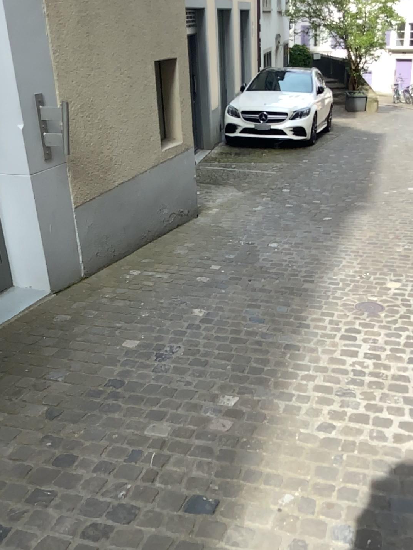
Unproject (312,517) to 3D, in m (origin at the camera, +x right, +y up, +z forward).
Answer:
(0.37, -0.85, 2.13)

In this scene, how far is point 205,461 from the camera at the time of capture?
8.05ft

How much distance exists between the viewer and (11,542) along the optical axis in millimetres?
2059

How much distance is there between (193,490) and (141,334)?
4.70ft

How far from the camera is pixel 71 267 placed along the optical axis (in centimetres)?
439

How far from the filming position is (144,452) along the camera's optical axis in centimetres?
252

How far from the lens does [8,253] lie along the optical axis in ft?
13.3

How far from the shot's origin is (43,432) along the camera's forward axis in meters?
2.67

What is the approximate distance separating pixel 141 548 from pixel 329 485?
0.74 m

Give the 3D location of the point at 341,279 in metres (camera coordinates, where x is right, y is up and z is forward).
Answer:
(0.97, -0.03, 4.38)

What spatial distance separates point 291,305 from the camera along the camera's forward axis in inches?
156

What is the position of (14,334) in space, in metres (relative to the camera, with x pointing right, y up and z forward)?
(-1.13, -0.35, 3.63)

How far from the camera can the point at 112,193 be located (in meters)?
4.79

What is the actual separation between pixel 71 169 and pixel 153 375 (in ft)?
5.81

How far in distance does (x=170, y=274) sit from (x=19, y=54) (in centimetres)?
177

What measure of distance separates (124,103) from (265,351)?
2.47 m

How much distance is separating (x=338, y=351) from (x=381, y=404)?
56 cm

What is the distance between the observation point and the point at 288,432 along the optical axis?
2.63 m
